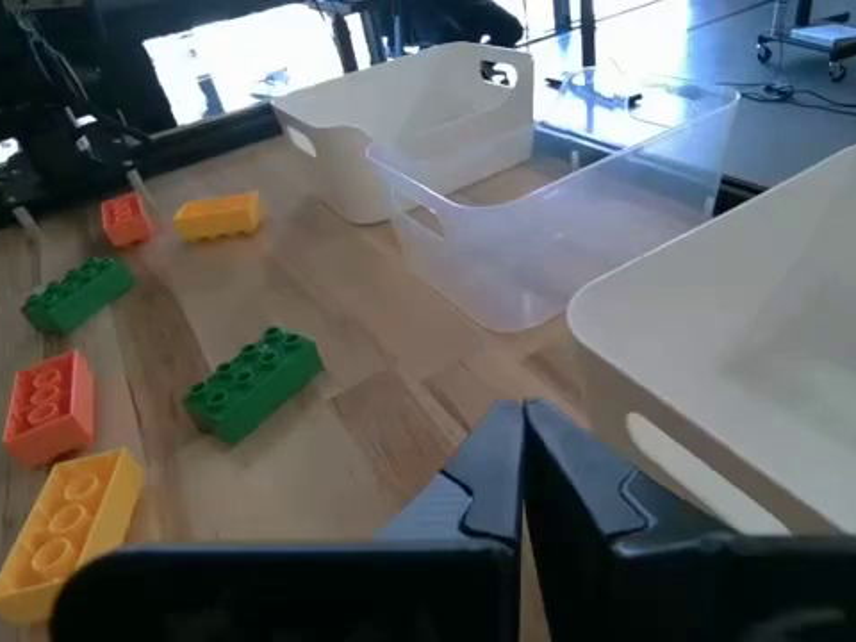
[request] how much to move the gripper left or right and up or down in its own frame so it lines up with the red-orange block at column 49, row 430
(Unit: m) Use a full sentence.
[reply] The sideways and vertical offset from the gripper's axis to the red-orange block at column 49, row 430 is 0.215 meters left and 0.091 meters down.
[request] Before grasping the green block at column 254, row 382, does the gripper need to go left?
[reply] yes
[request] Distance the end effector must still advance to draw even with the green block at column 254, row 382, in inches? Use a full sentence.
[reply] Along the tool axis, the green block at column 254, row 382 sits beyond the tool tip by 6.4 inches.
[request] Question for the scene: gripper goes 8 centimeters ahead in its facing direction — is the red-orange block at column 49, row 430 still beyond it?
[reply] yes
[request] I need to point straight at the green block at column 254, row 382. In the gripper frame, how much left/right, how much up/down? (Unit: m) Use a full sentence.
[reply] In the gripper's own frame, pointing the fingers straight at the green block at column 254, row 382 calls for a shift of 0.118 meters left and 0.073 meters down.
